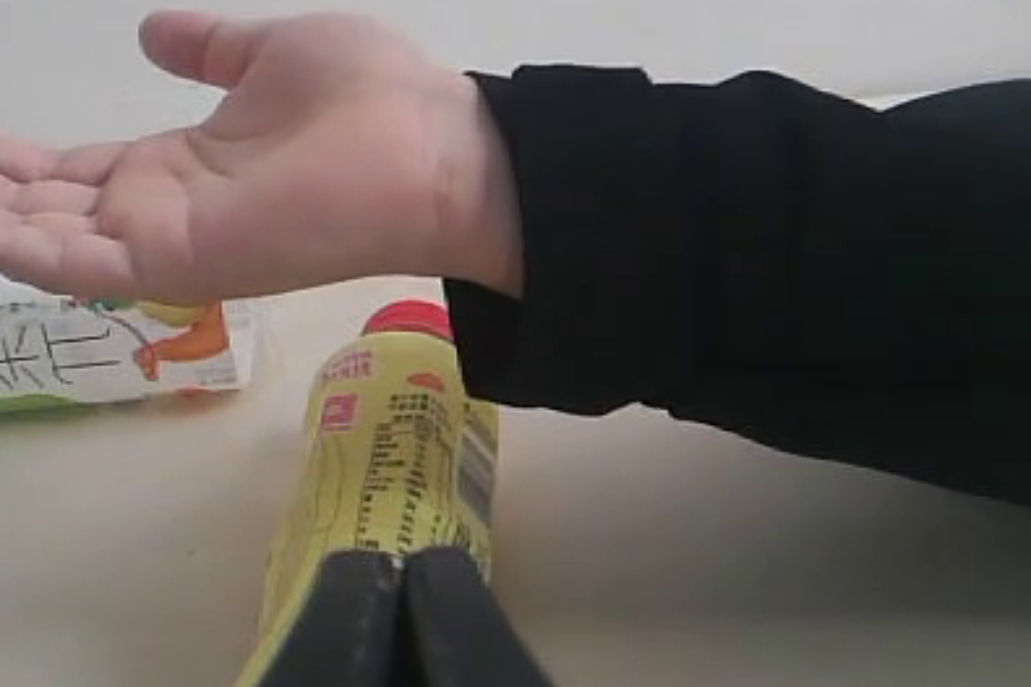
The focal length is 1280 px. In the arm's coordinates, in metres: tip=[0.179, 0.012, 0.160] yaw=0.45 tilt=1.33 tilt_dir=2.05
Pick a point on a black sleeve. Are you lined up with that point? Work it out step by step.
Black sleeve: at (956, 291)
Going straight down, the gripper lands: below the image
Offset right in the image ~ 0.118 m
Offset up in the image ~ 0.152 m
Image right, in the arm's axes = (cos(yaw), sin(yaw)) = (cos(0.45), sin(0.45)) = (0.900, 0.435)
Image up, in the arm's axes = (-sin(yaw), cos(yaw)) = (-0.435, 0.900)
Move = offset right * image right + offset up * image up = 0.118 * (0.900, 0.435) + 0.152 * (-0.435, 0.900) = (0.040, 0.188) m
New position = tip + move = (0.179, 0.012) + (0.040, 0.188) = (0.219, 0.200) m
Distance to move = sqrt(0.040**2 + 0.188**2) = 0.192 m
Lined up (within 0.02 m)? 0.192 >= 0.02, so no
